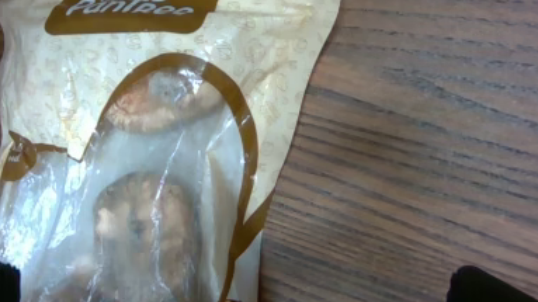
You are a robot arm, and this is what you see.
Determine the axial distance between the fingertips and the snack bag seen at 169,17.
4.0 inches or so.
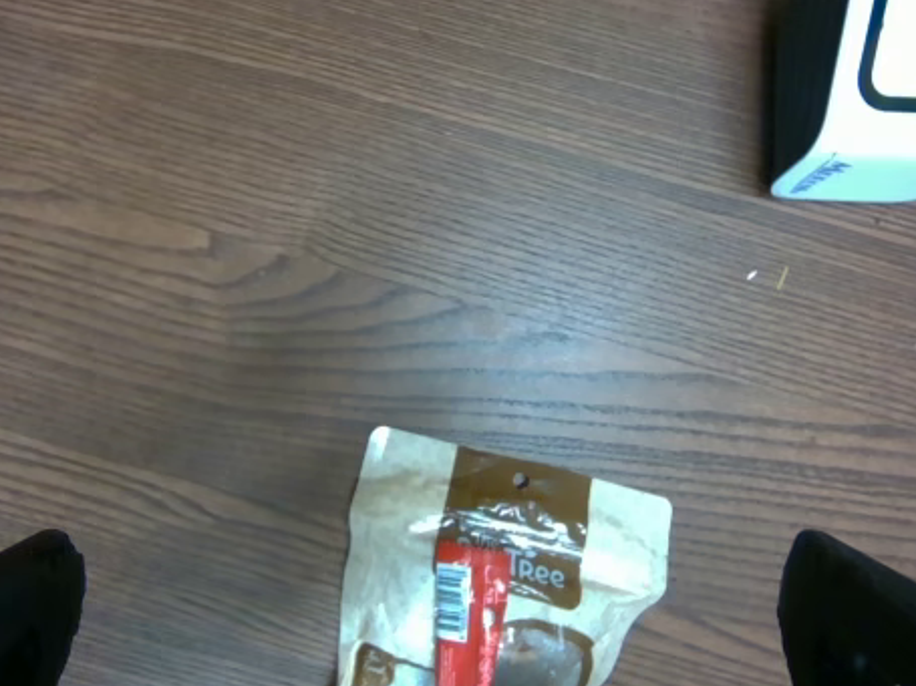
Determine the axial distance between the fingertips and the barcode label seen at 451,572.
6.1 inches or so.
